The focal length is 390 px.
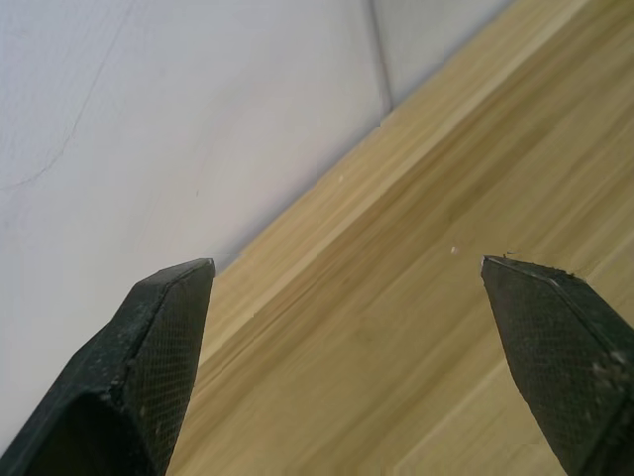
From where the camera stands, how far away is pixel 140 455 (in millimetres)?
62

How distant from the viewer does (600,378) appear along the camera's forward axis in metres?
0.061

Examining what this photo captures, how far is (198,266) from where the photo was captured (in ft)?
0.304

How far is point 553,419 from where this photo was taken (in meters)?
0.073

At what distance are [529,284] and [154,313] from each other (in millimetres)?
75

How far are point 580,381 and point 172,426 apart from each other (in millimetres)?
72

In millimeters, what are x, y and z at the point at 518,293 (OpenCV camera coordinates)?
(45, 13, 87)

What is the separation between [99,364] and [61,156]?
0.205 meters

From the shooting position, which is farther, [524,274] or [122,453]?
[524,274]

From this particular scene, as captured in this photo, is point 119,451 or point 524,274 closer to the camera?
point 119,451

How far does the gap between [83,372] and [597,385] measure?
0.080m

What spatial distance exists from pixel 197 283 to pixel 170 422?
0.096ft

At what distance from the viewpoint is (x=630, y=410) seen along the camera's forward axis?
0.057 m

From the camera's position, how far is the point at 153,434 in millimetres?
64

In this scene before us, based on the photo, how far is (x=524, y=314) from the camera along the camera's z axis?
0.084m

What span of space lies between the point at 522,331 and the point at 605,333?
22 millimetres

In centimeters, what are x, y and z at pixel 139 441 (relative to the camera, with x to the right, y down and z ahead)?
(-2.8, 3.2, 6.1)

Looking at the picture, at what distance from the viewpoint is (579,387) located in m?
0.066

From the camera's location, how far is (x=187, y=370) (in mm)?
80

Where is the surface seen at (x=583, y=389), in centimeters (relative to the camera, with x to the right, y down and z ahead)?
(4.5, 2.6, 6.5)
